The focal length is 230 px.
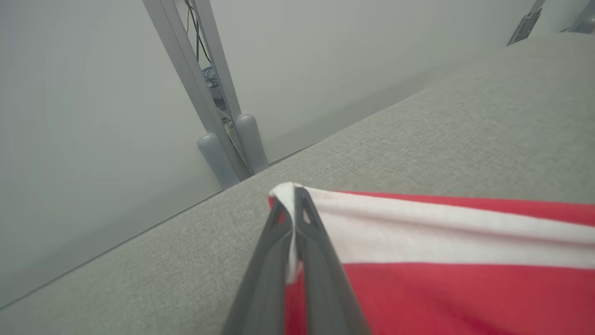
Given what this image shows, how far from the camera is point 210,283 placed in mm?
140

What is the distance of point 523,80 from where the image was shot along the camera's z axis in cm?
25.4

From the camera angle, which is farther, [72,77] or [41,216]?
[41,216]

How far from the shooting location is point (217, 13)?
0.908ft

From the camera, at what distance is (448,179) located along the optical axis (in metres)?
0.173

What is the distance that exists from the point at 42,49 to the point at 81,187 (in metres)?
0.197

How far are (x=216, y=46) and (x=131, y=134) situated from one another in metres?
0.165

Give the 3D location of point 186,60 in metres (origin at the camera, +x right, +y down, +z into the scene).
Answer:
(-0.138, -0.130, 0.292)

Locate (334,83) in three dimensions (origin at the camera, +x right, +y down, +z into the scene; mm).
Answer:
(78, -154, 449)

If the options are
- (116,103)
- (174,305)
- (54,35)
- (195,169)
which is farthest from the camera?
(195,169)

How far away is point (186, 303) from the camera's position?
0.442 ft

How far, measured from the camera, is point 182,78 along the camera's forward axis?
0.300 metres

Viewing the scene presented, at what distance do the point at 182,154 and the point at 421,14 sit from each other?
505 millimetres

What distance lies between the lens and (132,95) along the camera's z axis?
0.907ft

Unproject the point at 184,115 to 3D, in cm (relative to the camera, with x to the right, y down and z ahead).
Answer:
(-15.8, -6.7, 32.9)

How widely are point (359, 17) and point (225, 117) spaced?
276 millimetres

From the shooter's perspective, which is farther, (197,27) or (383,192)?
(197,27)

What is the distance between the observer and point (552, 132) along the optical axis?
0.194 metres

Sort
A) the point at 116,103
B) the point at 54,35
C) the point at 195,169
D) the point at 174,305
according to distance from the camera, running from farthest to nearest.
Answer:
the point at 195,169 → the point at 116,103 → the point at 54,35 → the point at 174,305

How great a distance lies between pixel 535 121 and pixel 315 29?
0.294 meters

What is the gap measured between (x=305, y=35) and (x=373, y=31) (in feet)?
0.458

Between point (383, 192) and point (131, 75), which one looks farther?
point (131, 75)

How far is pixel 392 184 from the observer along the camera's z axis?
175 millimetres
